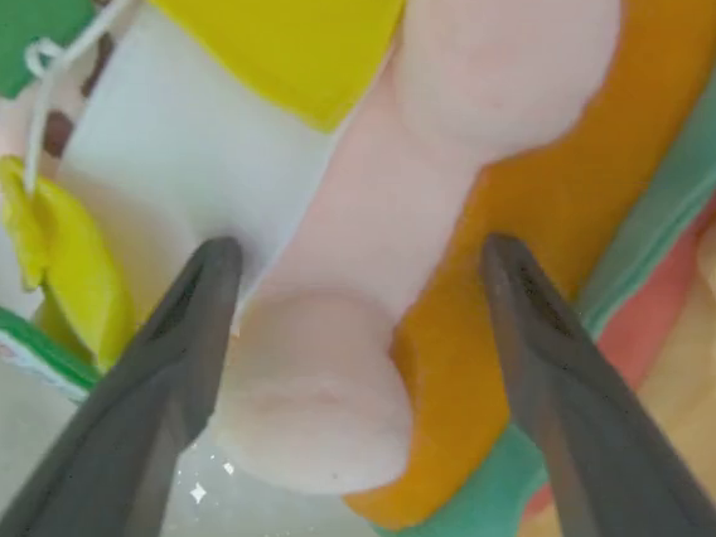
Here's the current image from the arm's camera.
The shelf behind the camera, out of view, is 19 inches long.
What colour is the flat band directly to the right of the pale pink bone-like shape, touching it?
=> Orange
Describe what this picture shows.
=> Two dark gripper fingers reach over a pile of colourful soft items, including a pale pink piece with rounded ends on an orange and teal background, with yellow, white and green items to the left.
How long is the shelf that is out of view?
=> 19 inches
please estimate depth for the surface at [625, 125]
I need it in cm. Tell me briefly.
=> The depth is 9.1 centimeters.
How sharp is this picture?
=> The picture is soft and blurry, with little fine detail.
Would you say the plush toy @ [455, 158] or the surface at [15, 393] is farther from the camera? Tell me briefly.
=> Probably the surface at [15, 393].
